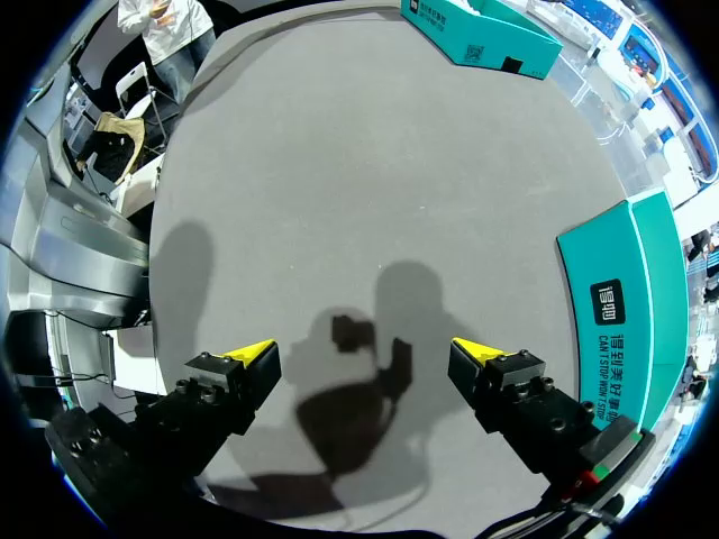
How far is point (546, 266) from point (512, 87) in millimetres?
399

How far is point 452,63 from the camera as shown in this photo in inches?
13.87

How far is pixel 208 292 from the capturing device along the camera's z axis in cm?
25.6

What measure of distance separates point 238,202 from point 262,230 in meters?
0.061

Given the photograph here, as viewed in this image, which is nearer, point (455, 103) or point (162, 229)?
point (162, 229)

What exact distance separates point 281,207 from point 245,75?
38.1 cm

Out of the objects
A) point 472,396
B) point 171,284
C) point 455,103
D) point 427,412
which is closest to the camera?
point 472,396

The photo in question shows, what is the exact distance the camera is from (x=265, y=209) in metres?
0.279

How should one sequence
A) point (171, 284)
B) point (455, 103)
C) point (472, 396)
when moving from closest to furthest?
point (472, 396)
point (171, 284)
point (455, 103)

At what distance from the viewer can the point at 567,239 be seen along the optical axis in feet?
0.840

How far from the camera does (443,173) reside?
286 millimetres

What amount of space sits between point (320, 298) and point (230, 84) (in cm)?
49.7

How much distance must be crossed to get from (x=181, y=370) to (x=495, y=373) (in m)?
0.360

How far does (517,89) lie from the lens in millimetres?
338

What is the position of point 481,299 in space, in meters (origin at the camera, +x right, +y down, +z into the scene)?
(0.134, 0.047, 0.249)

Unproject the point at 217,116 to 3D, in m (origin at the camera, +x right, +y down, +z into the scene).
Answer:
(-0.280, -0.271, 0.329)

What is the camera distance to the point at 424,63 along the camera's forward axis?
35.0cm

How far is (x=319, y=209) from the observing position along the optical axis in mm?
277

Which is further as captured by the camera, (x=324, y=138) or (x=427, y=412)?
(x=324, y=138)

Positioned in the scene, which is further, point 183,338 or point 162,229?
point 162,229

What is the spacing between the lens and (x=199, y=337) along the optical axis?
0.794ft

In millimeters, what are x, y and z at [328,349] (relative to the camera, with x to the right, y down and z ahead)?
(-39, 98, 240)

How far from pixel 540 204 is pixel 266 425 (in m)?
0.473
